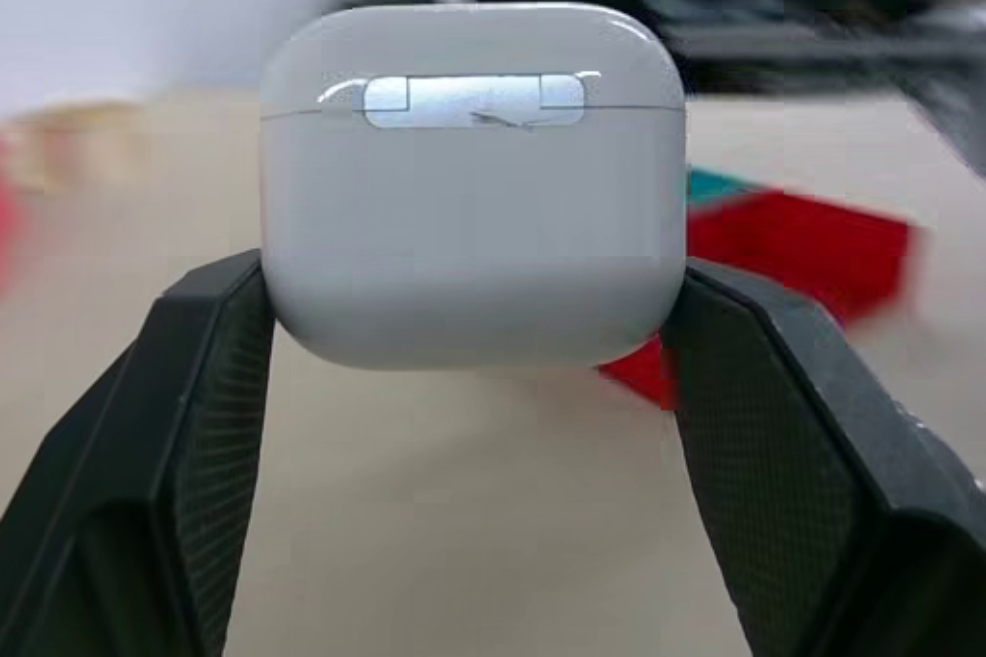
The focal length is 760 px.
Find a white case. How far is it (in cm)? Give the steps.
Pixel: (476, 168)
Edges: (262, 187), (684, 187)
Span in pixels = 684 - 262 = 422 px
Physical span ~ 5.0 cm
Distance from the camera = focal length * physical span / span in pixels = 760 * 5.0 / 422 = 9.0 cm
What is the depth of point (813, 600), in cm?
6.2
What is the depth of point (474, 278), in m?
0.090
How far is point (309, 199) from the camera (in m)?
0.089
